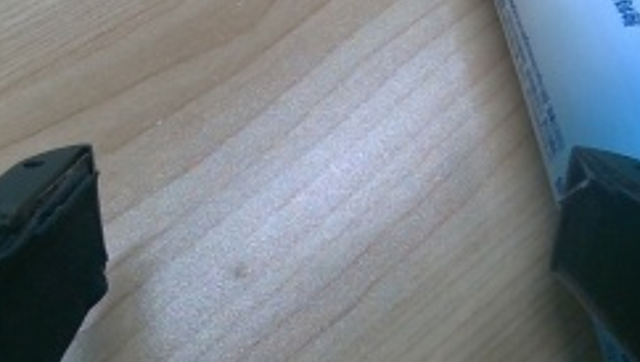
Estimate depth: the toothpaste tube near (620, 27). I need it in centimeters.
It's roughly 11 cm from the lens.

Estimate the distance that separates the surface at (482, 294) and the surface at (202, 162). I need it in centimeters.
Looks like 7 cm.

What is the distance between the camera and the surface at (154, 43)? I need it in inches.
About 5 in from the camera.

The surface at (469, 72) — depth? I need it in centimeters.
14 cm.

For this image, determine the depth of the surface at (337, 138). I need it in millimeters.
It's about 133 mm away.

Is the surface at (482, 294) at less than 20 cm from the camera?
Yes

